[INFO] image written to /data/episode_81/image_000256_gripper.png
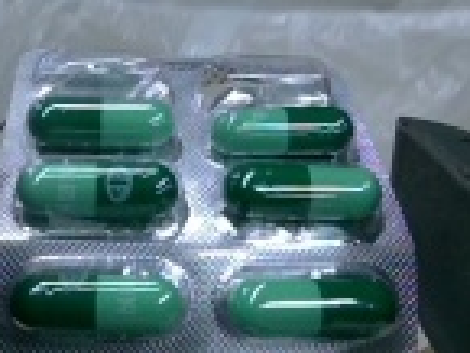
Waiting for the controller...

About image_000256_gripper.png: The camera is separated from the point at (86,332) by 86 mm.
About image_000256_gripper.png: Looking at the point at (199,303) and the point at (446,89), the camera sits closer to the point at (199,303).
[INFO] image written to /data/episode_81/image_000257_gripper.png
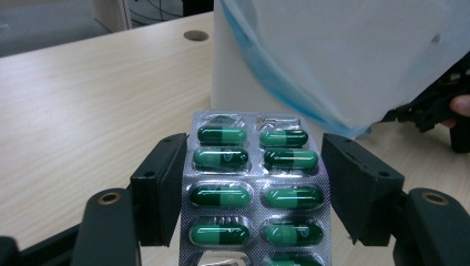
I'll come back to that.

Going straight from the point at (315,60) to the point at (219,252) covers 150 mm.
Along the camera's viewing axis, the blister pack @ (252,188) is 90 mm out.
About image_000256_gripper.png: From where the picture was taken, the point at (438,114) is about 179 mm away.
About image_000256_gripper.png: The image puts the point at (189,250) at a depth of 92 mm.
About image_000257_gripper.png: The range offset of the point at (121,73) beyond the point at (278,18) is 191 mm.
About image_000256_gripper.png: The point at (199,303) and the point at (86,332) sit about 15 mm from each other.
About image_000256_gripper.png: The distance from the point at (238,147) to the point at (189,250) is 20 mm.
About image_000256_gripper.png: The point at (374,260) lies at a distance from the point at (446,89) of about 94 mm.
